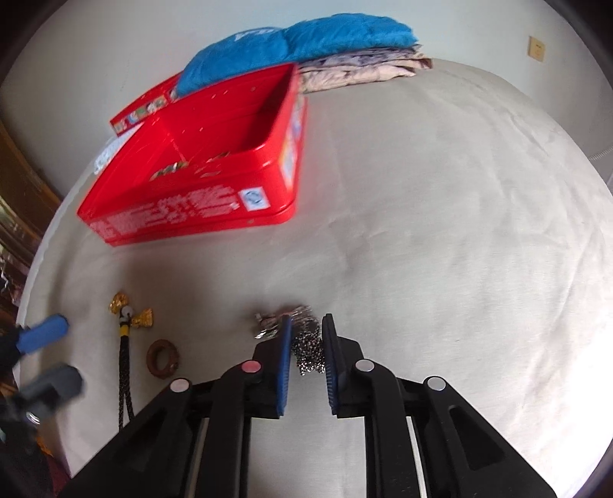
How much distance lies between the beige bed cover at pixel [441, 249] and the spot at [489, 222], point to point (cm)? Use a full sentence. Taking depth into account, the beige bed cover at pixel [441, 249] and the spot at [489, 222] are 5.7 cm apart.
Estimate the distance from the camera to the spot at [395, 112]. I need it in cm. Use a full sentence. The spot at [395, 112] has a depth from the camera of 23.6 cm.
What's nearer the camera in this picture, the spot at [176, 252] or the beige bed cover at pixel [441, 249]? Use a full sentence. Of the spot at [176, 252] and the beige bed cover at pixel [441, 249], the lower depth value goes to the beige bed cover at pixel [441, 249].
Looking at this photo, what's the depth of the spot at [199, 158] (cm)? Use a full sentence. The distance from the camera to the spot at [199, 158] is 26.1 cm.
